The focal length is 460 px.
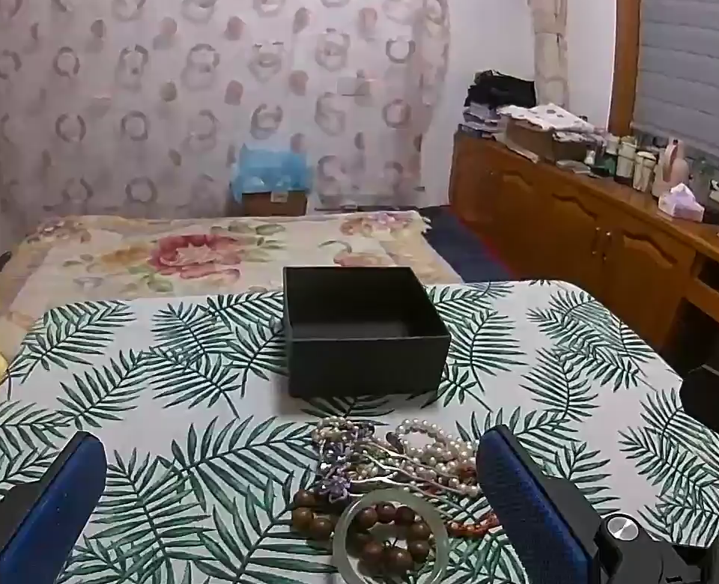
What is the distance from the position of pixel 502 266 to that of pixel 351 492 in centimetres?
116.3

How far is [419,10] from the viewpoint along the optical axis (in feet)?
6.547

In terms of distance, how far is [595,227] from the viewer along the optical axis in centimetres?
152.4

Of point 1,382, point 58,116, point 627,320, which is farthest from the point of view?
point 58,116

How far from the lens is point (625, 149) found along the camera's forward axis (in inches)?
65.53

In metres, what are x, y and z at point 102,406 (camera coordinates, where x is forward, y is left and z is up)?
(0.321, 0.204, -0.093)

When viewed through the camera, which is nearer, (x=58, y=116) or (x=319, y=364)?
(x=319, y=364)

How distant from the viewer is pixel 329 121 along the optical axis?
2155mm

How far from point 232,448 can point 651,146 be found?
6.900 ft

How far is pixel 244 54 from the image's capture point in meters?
1.890

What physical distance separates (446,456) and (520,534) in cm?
23.1

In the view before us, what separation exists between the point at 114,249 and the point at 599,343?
1245 mm

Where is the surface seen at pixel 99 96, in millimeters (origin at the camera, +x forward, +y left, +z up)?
(1733, 1161, 918)

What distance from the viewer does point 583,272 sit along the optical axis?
1602 mm

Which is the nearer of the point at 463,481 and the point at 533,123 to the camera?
the point at 463,481

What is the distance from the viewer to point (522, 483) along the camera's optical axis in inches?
3.48

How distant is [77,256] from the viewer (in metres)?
1.119
